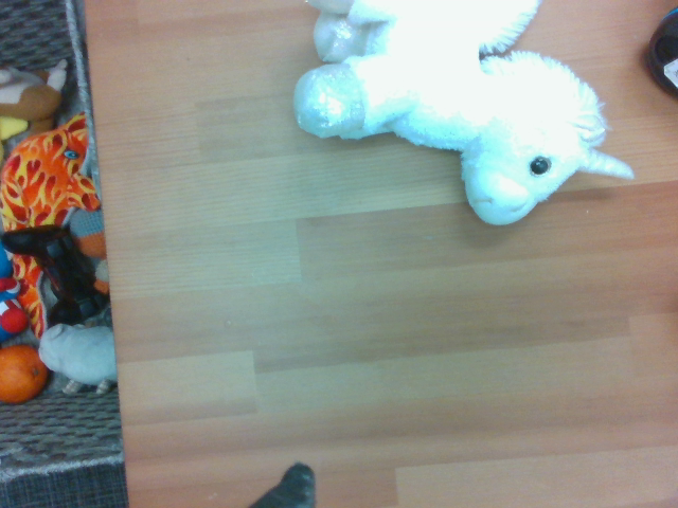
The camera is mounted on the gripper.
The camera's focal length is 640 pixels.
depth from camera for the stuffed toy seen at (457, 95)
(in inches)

15.4 inches.

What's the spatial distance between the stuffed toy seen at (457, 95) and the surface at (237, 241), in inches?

7.0 inches.

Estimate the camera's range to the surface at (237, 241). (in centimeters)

45.2 centimeters.

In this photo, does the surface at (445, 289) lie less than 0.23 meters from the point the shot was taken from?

Nope.

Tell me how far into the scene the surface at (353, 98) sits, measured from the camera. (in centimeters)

36.2 centimeters.

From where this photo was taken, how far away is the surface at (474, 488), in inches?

17.4 inches.

